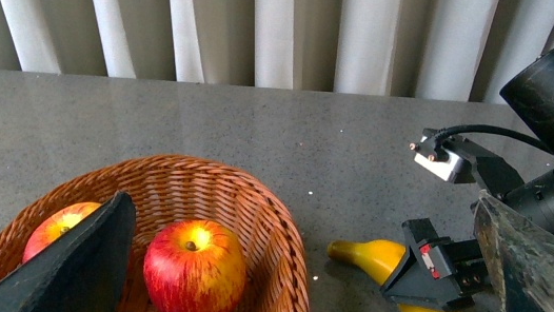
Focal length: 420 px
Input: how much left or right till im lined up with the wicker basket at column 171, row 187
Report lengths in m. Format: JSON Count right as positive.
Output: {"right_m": -0.097}
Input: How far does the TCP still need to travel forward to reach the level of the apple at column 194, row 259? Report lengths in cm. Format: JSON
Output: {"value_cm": 12.2}
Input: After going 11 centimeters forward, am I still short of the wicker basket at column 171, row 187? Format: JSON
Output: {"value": true}
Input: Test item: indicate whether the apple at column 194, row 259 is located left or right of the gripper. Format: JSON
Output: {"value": "left"}
